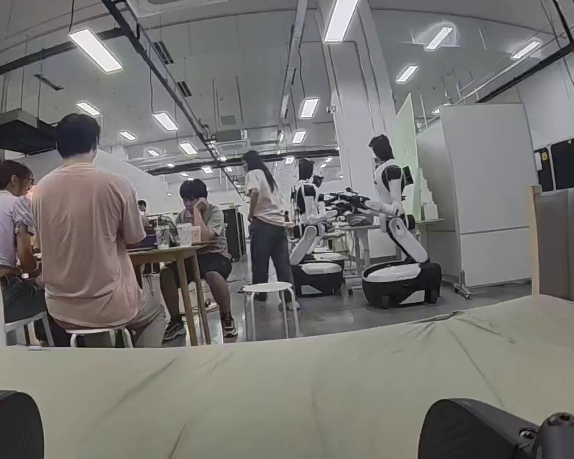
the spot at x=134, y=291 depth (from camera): 52.1 inches
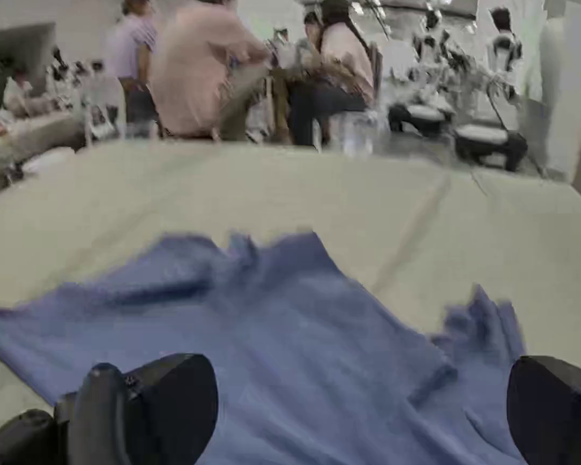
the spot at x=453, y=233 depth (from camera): 20.0 inches
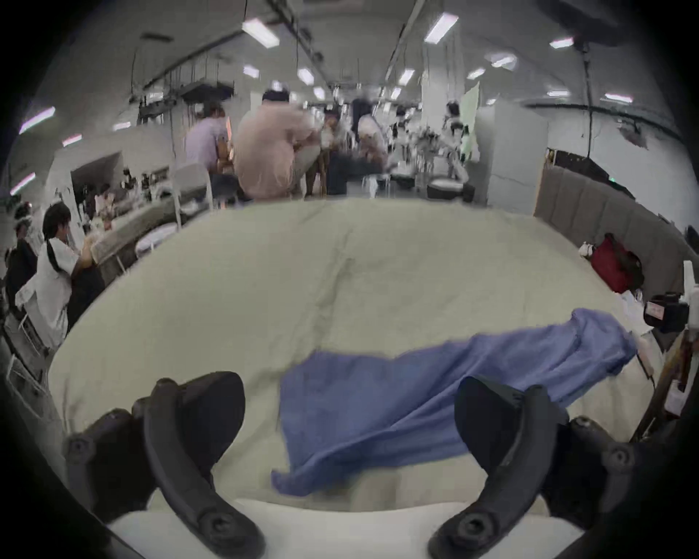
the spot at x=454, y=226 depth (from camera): 25.5 inches
